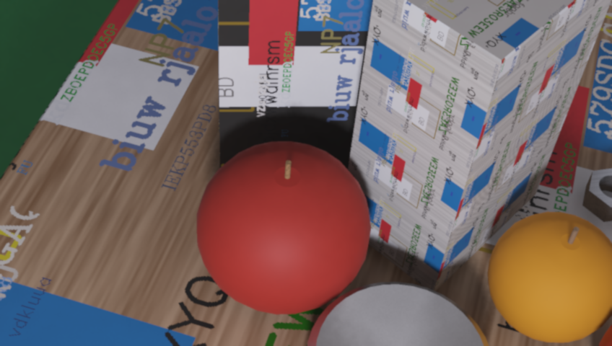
- camera depth of the point at (x=605, y=207): 53.2 centimetres
- farther target (the point at (x=368, y=192), the point at (x=386, y=47)): The point at (x=368, y=192)
- the point at (x=281, y=184) distance from viewpoint: 44.3 centimetres
- the point at (x=372, y=157) depth (from camera): 47.3 centimetres
- the point at (x=450, y=326) observed depth: 45.1 centimetres
- spatial distance the point at (x=368, y=192) to the point at (x=372, y=157): 2.6 centimetres
- sensor-to-point at (x=361, y=325) distance: 44.8 centimetres
